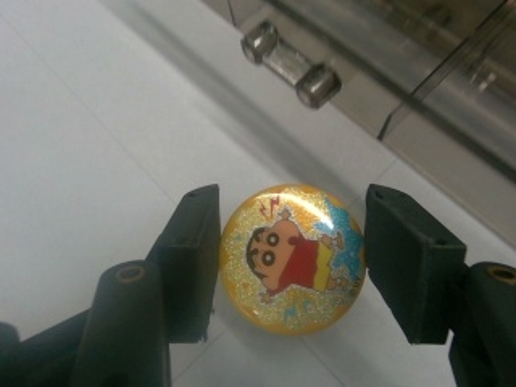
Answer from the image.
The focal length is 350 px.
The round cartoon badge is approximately 4 cm in width.
